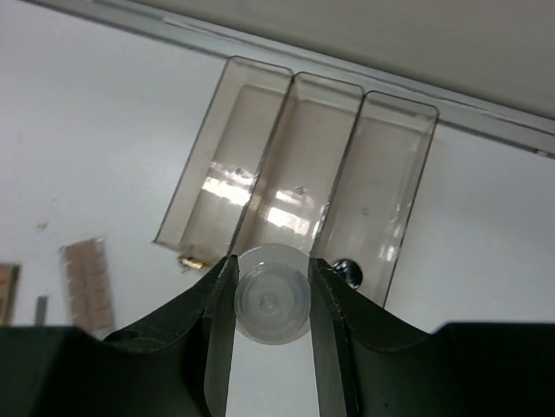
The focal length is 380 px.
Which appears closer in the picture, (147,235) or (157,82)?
(147,235)

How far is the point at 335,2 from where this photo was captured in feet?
1.329

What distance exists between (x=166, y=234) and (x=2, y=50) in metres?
0.380

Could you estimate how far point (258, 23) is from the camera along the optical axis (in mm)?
490

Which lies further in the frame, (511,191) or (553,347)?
(511,191)

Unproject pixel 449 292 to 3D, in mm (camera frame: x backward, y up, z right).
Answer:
(-405, -90, 183)

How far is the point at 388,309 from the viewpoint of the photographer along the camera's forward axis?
409 mm

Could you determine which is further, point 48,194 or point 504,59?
point 48,194

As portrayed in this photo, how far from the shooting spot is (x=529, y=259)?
40.3 cm

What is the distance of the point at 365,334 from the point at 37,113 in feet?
1.894

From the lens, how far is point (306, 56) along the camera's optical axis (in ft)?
1.619

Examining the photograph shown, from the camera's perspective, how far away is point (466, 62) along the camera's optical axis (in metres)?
0.418

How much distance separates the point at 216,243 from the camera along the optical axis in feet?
1.459

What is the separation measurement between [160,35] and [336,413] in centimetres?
54.3

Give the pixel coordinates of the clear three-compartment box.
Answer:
(257, 146)

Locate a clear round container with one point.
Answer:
(273, 289)

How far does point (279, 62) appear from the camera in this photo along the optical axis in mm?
494

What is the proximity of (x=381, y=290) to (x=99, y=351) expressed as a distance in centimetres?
40.2

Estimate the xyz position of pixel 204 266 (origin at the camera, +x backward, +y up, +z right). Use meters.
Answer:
(-0.400, -0.061, -0.077)
